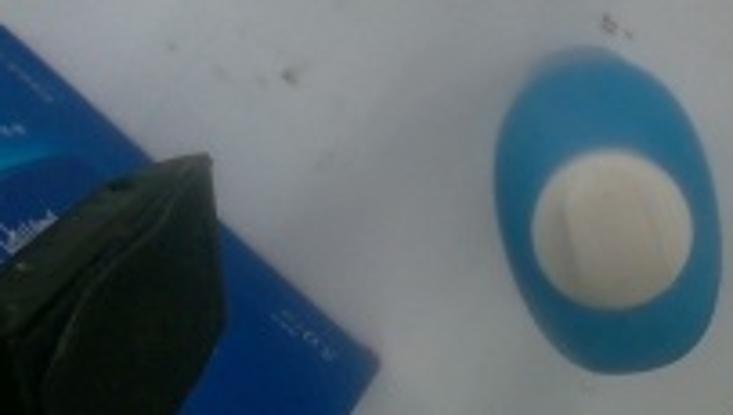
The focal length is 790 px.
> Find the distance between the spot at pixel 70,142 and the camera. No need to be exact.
348 mm
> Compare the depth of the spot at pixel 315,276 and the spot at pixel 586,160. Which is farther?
The spot at pixel 315,276
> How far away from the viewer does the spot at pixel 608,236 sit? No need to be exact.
152 mm
